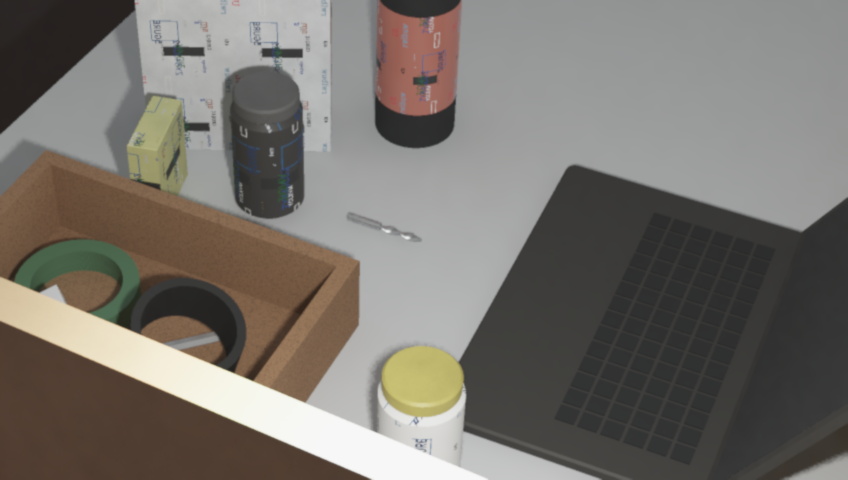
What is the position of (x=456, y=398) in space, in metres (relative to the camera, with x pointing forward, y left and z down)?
(1.203, -0.023, 0.112)

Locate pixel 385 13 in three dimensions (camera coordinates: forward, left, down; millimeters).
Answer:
(1498, 34, -200)

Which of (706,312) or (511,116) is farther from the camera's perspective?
(511,116)

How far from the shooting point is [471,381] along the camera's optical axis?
136.4 cm

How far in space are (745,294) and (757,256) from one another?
50 mm

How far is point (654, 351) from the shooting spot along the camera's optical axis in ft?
4.57

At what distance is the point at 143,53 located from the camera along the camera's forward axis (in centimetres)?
149.6

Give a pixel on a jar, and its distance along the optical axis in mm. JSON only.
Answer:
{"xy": [267, 144], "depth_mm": 1443}

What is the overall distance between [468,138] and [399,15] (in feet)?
0.54

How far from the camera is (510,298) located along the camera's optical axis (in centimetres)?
143.3

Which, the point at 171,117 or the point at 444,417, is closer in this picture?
the point at 444,417

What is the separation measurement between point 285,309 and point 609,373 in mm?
276

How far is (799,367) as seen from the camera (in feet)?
4.23

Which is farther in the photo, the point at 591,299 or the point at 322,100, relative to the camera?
the point at 322,100

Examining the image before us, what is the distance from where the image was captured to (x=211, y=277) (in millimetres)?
1444

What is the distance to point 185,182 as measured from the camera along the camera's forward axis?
154.2 centimetres

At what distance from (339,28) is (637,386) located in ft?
1.80

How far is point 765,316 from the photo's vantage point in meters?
1.43
